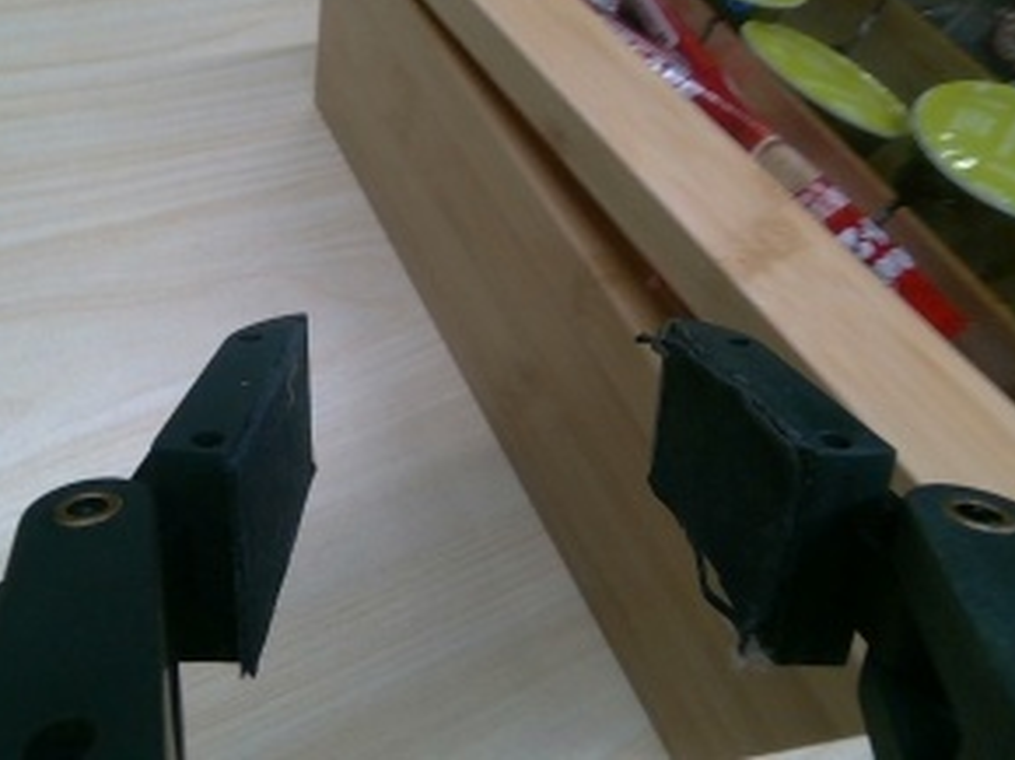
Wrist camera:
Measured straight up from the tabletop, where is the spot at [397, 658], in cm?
The spot at [397, 658] is 0.0 centimetres above the tabletop.
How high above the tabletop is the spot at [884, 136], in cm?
Relative to the tabletop, the height of the spot at [884, 136] is 7.2 centimetres.
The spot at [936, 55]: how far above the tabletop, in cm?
Relative to the tabletop, the height of the spot at [936, 55] is 7.1 centimetres.
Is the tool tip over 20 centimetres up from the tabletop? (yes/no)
no
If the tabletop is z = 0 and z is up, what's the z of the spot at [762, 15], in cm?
Relative to the tabletop, the height of the spot at [762, 15] is 7.3 centimetres.
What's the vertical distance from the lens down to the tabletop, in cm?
The camera is 18.1 centimetres above the tabletop.
